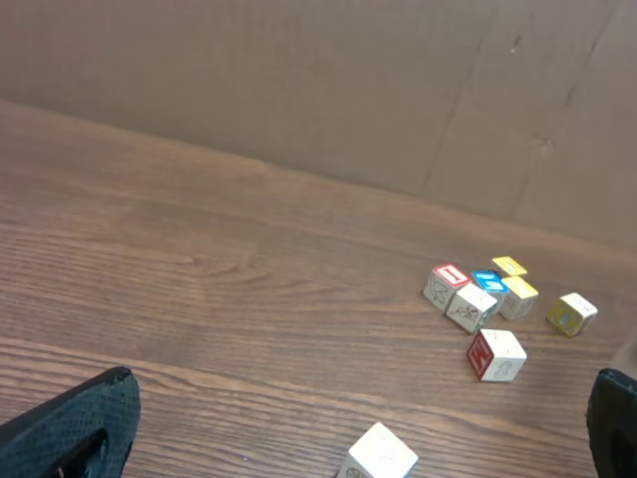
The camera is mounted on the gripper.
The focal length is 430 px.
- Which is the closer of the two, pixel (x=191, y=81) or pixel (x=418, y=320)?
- Pixel (x=418, y=320).
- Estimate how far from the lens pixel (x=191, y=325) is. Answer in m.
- 0.324 meters.
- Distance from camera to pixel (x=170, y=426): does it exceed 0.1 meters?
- Yes.
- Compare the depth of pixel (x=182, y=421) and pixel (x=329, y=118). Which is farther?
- Pixel (x=329, y=118).
